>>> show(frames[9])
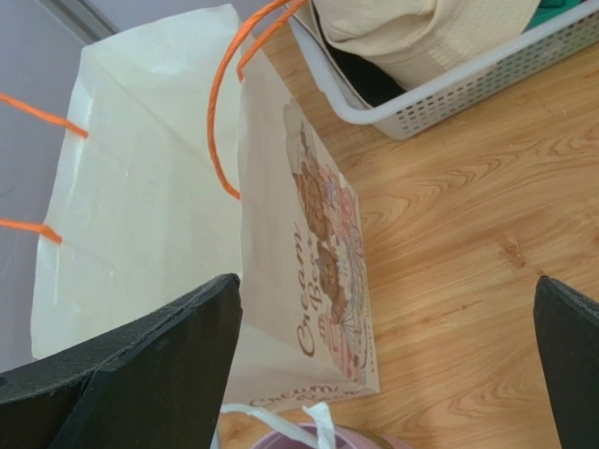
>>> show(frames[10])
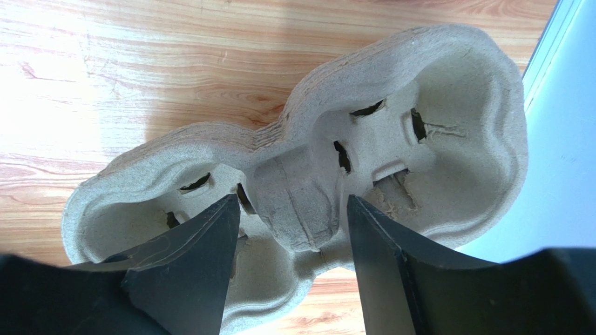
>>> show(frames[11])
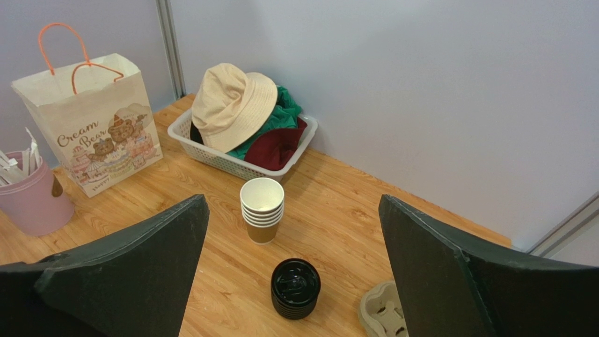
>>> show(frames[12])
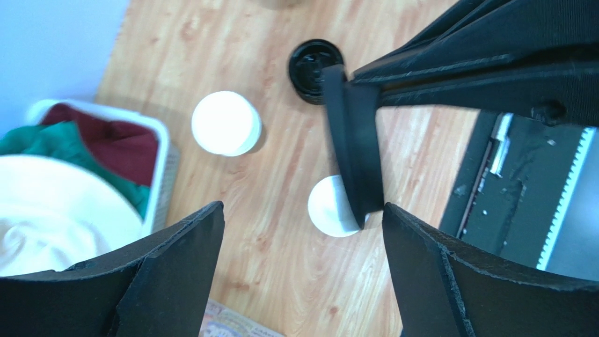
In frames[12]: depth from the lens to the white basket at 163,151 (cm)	47
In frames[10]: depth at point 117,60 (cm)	16
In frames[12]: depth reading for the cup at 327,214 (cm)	44
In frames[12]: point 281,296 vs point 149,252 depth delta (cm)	45
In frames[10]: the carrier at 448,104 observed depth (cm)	14
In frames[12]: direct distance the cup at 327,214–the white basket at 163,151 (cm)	27
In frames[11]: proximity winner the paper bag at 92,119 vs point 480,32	point 480,32
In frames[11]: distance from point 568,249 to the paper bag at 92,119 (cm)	107
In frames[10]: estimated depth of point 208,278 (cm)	10
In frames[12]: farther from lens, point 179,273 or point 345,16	point 345,16
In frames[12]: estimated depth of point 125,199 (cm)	46
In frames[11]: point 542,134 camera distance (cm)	60
